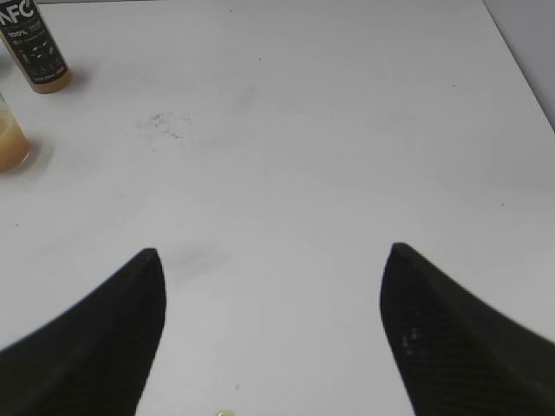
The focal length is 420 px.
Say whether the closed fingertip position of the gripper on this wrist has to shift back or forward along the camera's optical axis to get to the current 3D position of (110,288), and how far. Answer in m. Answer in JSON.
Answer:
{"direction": "back", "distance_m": 0.029}

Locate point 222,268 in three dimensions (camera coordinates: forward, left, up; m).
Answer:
(0.365, 0.049, -0.065)

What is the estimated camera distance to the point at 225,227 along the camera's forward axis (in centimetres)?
39.1

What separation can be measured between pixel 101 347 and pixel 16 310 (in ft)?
1.080

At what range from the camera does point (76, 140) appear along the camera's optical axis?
46.4 cm

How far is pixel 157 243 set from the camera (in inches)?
14.99

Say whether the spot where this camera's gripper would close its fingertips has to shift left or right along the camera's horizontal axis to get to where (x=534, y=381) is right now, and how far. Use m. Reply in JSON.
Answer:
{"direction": "right", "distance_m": 0.038}

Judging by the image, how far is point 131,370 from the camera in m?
0.094

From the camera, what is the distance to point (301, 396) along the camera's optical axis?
0.988 ft

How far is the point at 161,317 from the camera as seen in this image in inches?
4.60

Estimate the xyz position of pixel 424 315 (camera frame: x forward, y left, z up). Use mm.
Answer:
(96, -33, -28)

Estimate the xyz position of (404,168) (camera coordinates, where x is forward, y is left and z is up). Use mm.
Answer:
(431, -126, 24)

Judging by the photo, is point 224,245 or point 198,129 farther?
point 198,129

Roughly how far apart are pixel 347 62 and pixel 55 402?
0.530 metres

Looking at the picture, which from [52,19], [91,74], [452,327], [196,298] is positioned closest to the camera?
[452,327]

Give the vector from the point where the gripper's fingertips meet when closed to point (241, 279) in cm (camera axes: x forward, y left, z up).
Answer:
(23.7, 3.1, -4.8)

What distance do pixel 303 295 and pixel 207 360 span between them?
0.291ft

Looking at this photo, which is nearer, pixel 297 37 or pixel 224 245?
pixel 224 245

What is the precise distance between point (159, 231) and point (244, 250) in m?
0.081

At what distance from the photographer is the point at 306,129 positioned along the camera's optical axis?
0.468 meters

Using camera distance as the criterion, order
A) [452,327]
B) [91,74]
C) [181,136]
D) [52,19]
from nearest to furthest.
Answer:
[452,327] < [181,136] < [91,74] < [52,19]

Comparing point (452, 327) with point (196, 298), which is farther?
point (196, 298)

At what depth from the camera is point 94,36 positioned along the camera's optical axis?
0.587m

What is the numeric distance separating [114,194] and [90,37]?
0.946 ft

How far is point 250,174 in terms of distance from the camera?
1.410 feet

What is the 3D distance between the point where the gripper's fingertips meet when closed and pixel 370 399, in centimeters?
22.4

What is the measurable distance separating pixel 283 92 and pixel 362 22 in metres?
0.179
